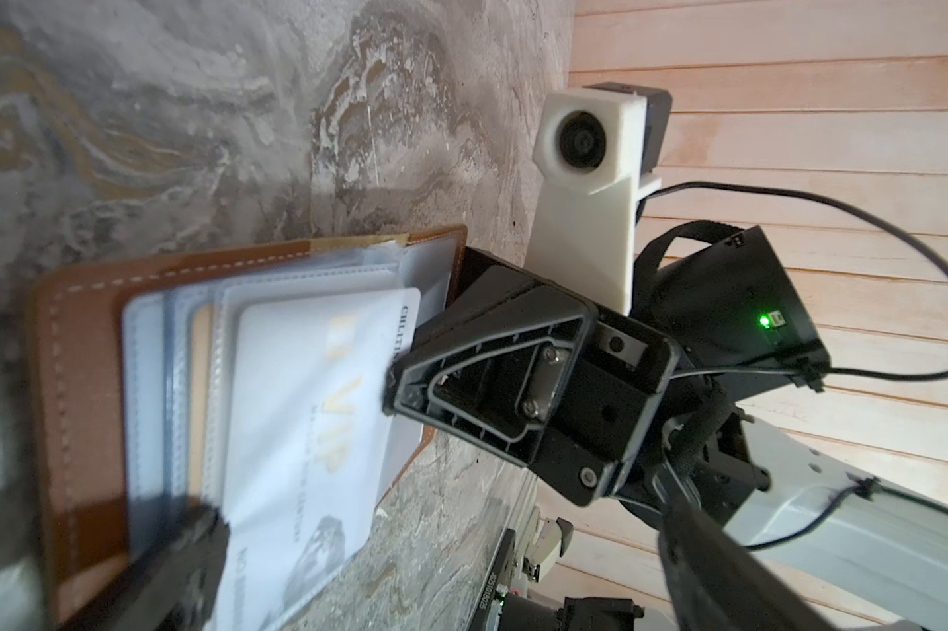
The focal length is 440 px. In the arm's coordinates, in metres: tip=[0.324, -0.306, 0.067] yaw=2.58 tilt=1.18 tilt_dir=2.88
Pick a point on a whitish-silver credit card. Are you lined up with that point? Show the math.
Whitish-silver credit card: pixel (311, 411)
Going straight down, the gripper lands at: (274, 478)
Gap right in the image ≈ 0.012 m
Gap up in the image ≈ 0.011 m
Image right, in the arm's axes = (cos(yaw), sin(yaw)) = (cos(2.58), sin(2.58)) = (-0.846, 0.533)
Image up, in the arm's axes = (-sin(yaw), cos(yaw)) = (-0.533, -0.846)
Move = gap right × image right + gap up × image up = 0.012 × (-0.846, 0.533) + 0.011 × (-0.533, -0.846) = (-0.016, -0.003) m
Goal = tip + move = (0.324, -0.306) + (-0.016, -0.003) = (0.308, -0.309) m
Distance to move = √((-0.016)² + (-0.003)²) = 0.016 m
Lined up (within 0.02 m)? 0.016 < 0.02, so yes
